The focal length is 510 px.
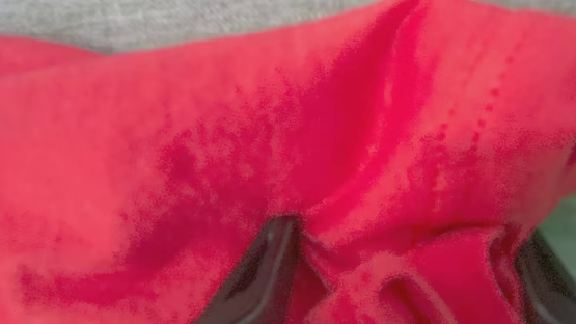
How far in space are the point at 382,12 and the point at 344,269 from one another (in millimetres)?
45

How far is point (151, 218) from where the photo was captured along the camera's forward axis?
101 millimetres

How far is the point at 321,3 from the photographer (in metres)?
0.093

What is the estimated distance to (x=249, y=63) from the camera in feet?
0.303

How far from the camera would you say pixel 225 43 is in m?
0.096

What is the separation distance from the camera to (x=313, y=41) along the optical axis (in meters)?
0.088

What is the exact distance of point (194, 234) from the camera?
103mm

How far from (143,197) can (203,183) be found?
0.038 ft

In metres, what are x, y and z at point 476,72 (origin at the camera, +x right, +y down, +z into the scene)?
(0.029, -0.014, 0.075)

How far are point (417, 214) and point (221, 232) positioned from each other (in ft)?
0.130

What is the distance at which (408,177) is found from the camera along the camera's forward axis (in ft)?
0.265

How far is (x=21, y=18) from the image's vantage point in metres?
0.124

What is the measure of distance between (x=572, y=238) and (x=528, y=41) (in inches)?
1.33

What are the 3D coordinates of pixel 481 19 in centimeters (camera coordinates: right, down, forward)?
(3.0, -2.3, 7.7)

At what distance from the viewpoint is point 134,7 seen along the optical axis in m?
0.110

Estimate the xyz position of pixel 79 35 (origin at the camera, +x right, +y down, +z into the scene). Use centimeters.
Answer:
(-4.2, -2.6, 11.7)
